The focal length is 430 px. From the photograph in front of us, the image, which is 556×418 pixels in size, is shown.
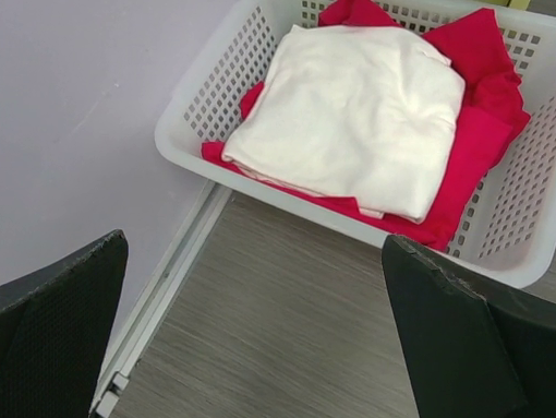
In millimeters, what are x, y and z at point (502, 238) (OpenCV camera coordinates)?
(189, 25, 365)

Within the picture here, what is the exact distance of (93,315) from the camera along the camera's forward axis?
0.118 m

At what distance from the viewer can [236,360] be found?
408mm

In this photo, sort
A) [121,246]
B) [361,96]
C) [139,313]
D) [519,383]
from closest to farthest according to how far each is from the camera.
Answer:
[519,383] → [121,246] → [361,96] → [139,313]

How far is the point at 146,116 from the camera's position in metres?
0.397

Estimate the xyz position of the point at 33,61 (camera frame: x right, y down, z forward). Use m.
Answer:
(-0.163, -0.098, 0.276)

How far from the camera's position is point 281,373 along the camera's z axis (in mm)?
398

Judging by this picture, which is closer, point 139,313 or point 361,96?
point 361,96

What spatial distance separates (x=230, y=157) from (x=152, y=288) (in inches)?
6.48

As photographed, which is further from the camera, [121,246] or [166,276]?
[166,276]

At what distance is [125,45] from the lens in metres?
0.341

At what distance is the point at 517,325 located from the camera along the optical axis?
76 millimetres

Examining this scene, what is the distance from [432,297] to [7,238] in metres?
0.311

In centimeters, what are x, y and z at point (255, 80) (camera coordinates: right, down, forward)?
(-2.7, -15.3, 50.3)

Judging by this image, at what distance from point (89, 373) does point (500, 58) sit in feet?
1.433

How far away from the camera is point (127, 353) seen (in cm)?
43.7

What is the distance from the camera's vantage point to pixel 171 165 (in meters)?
0.463

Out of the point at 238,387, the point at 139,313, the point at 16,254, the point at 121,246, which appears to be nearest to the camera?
the point at 121,246

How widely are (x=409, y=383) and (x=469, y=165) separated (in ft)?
0.668

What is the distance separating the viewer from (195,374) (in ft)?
1.340

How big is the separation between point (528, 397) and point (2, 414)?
0.302 feet

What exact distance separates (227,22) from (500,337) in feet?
1.451

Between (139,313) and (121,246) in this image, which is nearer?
(121,246)
